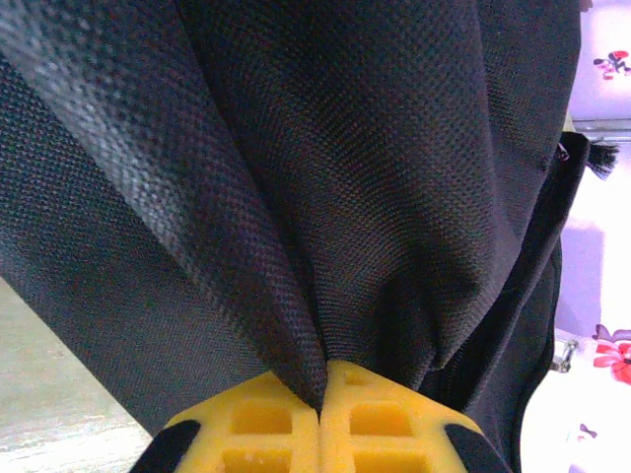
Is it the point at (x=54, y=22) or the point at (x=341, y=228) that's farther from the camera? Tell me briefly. The point at (x=341, y=228), it's more distant.
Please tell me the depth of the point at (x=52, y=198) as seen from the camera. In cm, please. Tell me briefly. Roughly 9.1 cm from the viewpoint.
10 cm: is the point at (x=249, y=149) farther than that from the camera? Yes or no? no
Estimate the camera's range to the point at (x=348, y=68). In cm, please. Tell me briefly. The depth is 6.8 cm.
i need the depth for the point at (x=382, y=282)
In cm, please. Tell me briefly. I'd say 9.9 cm.
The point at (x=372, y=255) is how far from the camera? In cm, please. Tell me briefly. I'd estimate 9.5 cm.
